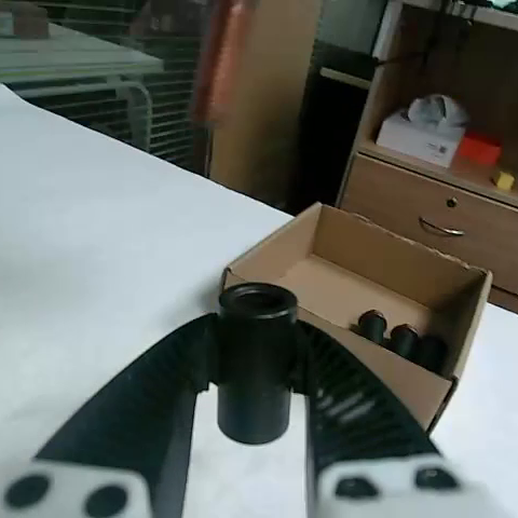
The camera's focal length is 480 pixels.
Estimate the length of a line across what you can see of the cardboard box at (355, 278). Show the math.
Actual size ≈ 15.9 cm
Opposite edges: (282, 227), (467, 357)
Size in pixels = √((467 - 282)² + (357 - 227)²) = 226 px
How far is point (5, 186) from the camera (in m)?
0.44
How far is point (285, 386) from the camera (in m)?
0.13
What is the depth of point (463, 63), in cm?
124.7
